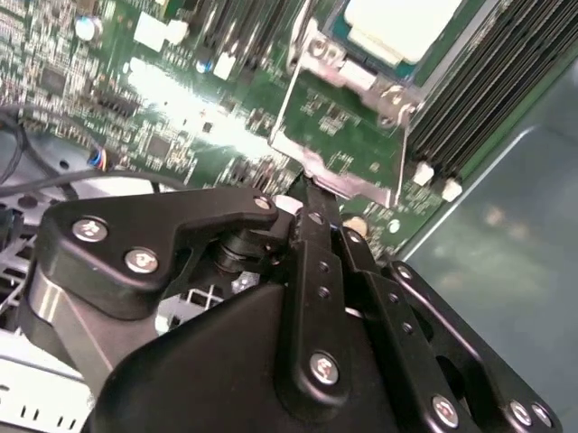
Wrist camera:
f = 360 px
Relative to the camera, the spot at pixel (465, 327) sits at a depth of 10.5 cm.
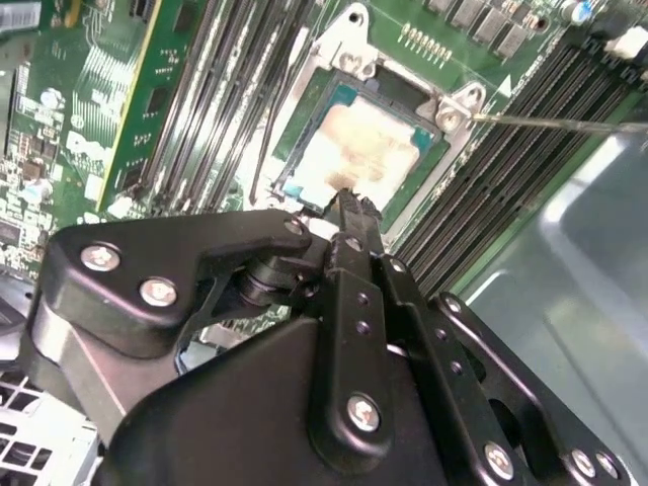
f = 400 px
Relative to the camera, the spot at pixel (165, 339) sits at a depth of 6.7 cm.
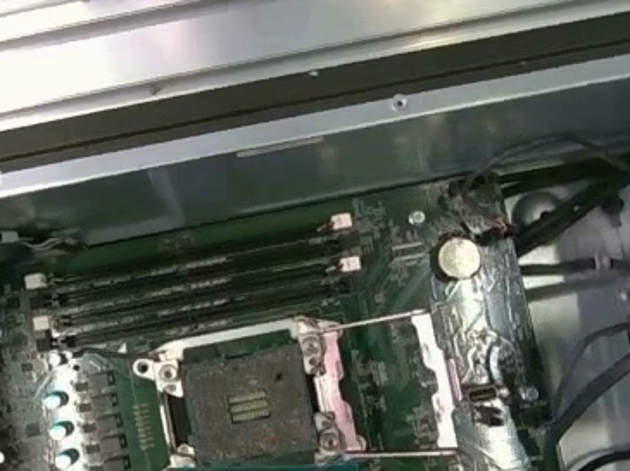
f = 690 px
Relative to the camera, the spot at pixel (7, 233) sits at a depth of 28.2 cm.
